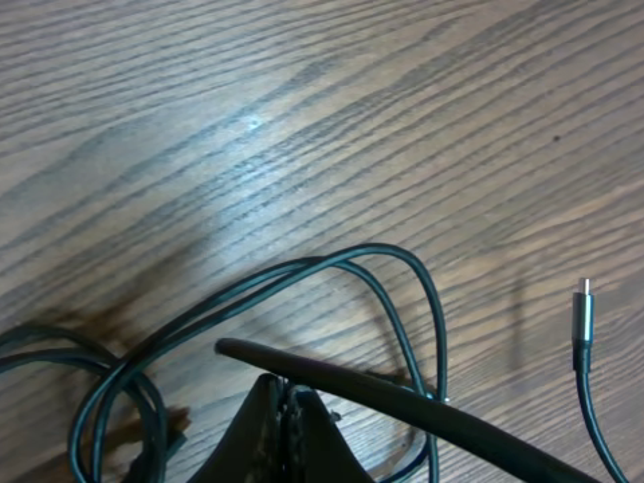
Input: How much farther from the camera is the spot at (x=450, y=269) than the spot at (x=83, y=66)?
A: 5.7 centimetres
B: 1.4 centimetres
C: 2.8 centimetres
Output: A
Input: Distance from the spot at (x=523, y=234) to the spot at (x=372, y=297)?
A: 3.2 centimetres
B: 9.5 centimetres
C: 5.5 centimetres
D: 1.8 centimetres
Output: B
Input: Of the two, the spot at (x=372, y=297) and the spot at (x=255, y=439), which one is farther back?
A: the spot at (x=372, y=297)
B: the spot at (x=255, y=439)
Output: A
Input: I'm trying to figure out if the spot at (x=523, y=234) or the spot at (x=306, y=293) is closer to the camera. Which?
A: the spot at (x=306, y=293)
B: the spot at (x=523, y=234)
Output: A
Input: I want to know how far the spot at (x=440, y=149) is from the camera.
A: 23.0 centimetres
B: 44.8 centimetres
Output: A
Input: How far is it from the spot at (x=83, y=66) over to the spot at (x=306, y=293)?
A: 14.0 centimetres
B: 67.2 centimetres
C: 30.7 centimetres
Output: A
